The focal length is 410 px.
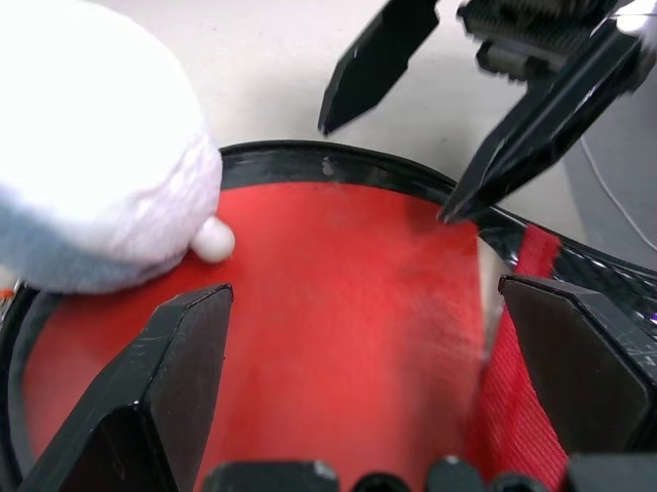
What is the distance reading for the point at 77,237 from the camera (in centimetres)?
10.8

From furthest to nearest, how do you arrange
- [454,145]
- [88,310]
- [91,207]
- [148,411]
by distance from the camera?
[454,145] > [88,310] > [91,207] > [148,411]

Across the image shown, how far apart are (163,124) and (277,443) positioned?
103 millimetres

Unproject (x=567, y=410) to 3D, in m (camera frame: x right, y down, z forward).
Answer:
(0.044, 0.030, 0.075)

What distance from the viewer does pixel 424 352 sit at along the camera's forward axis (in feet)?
0.447

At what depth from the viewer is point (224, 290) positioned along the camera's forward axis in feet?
0.346

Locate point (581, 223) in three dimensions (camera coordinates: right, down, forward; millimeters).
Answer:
(106, -11, 171)

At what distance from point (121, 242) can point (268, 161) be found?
0.081 metres

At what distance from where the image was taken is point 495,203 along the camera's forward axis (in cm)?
13.0

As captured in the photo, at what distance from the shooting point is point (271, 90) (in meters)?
0.236

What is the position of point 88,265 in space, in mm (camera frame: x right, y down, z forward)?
(-72, 5, 119)

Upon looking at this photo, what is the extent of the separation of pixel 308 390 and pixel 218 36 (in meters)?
0.256

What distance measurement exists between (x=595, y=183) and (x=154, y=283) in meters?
0.194

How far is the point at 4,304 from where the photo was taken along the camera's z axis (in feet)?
0.476

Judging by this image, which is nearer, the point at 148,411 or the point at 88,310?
the point at 148,411

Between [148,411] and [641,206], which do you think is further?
[641,206]

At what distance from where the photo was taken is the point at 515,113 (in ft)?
0.391

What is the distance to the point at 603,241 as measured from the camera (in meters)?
0.164

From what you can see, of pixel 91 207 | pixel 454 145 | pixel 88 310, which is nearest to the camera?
pixel 91 207

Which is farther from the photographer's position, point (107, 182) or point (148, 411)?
point (107, 182)

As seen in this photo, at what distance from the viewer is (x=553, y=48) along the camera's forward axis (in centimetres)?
12.6

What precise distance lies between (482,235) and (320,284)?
67 millimetres

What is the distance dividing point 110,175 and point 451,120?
16.6cm
